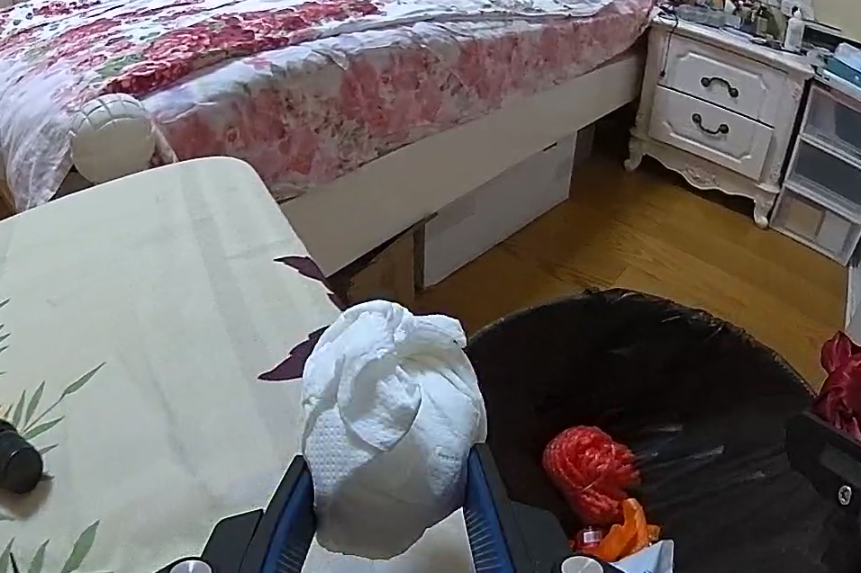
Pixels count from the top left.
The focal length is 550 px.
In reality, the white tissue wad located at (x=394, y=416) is 0.037 m wide.
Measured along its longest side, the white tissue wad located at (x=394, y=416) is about 0.054 m.
